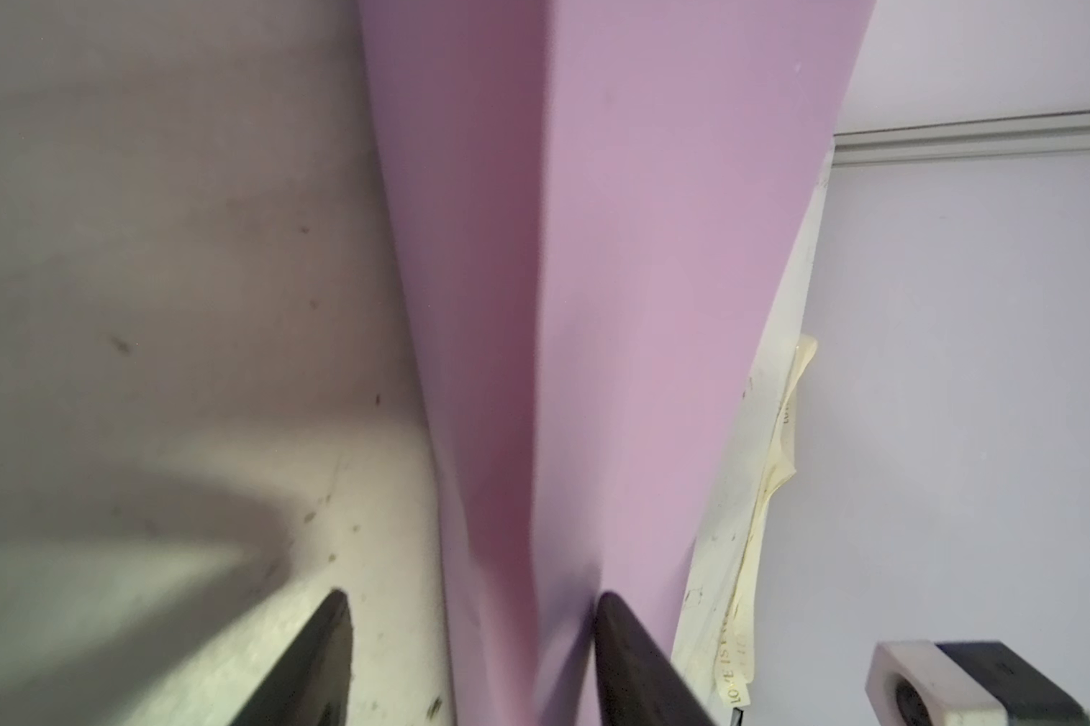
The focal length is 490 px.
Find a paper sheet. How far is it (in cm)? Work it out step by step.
Location: (737, 631)
Endpoints: (727, 706), (801, 335)
Apparent size = √((801 - 727)² + (706 - 335)²) = 378 px
True size ≈ 39.0 cm
Distance from the camera = focal length × true size / apparent size = 490 × 39.0 / 378 = 50.6 cm
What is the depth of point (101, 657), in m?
0.077
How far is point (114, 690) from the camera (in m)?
0.079
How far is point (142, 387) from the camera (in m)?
0.075
